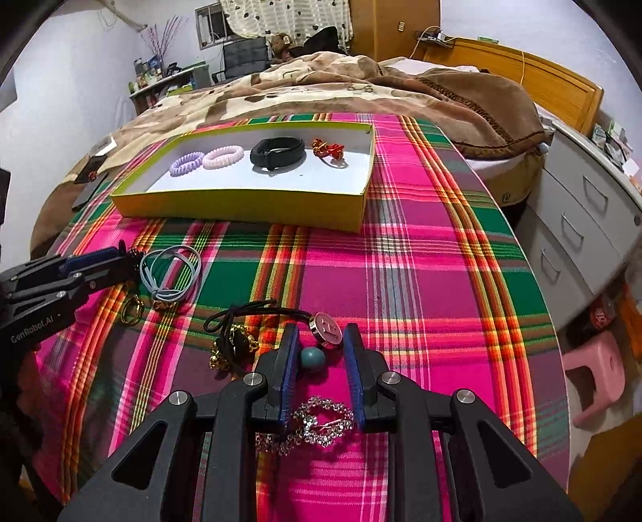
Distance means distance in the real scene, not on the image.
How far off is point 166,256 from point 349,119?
0.34m

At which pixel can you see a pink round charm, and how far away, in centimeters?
[328,327], 12.3 centimeters

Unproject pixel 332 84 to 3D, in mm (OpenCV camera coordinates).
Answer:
(52, -730, 778)

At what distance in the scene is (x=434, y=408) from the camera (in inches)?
2.61

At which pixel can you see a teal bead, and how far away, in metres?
(313,358), 0.112 metres

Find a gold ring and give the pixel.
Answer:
(131, 311)

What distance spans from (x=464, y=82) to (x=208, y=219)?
0.91 metres

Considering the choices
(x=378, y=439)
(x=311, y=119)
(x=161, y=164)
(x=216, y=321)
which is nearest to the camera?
(x=378, y=439)

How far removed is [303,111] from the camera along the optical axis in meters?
0.56

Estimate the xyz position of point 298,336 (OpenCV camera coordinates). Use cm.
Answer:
(-1.0, 3.1, 11.3)

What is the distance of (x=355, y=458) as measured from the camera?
0.289ft

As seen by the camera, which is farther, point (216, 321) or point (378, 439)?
point (216, 321)

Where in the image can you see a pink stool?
(598,374)

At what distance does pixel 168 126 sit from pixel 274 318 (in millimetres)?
854

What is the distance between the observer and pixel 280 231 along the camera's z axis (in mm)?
182

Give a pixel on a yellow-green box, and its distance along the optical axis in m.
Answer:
(241,207), 0.178 m

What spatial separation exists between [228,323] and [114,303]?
0.12 m

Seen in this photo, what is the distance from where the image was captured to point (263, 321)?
0.450 ft

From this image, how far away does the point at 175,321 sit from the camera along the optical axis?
13.8 centimetres

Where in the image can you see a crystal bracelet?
[317,422]

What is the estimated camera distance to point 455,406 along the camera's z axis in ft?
0.20

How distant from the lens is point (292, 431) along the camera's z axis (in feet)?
0.30

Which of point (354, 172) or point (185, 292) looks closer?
point (185, 292)
